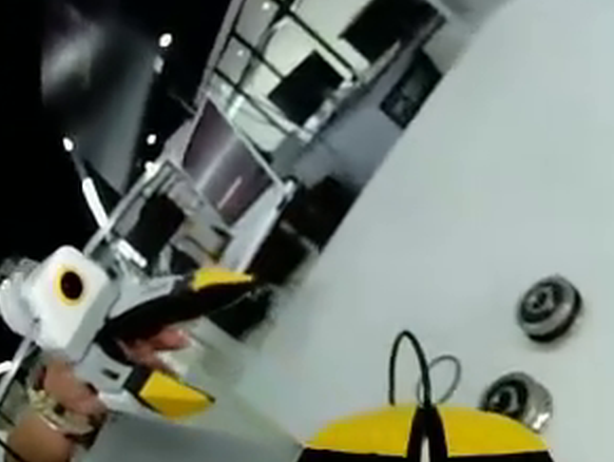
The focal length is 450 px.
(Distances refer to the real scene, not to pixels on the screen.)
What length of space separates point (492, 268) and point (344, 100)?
2.60 m

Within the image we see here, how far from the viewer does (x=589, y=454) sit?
166 millimetres

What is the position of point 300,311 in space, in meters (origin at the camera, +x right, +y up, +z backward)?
(-0.013, -0.125, -0.696)

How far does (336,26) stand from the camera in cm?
406.5

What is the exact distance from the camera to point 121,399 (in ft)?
0.88

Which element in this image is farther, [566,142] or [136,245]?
[136,245]

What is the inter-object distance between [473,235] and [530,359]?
0.18m

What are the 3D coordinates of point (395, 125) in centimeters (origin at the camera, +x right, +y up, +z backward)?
(46.8, 56.8, -231.6)

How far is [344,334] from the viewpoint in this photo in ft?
1.65

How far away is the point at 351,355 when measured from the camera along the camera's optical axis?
457 millimetres

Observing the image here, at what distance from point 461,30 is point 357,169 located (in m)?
1.12

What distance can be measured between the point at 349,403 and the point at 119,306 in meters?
0.22

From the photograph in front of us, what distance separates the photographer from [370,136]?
246.1cm

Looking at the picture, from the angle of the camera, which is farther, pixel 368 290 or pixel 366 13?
pixel 366 13

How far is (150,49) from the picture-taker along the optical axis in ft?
2.04

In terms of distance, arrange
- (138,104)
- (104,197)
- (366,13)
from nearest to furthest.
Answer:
(138,104) → (366,13) → (104,197)

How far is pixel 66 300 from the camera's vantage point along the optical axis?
0.973ft

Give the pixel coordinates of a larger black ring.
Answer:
(416, 368)
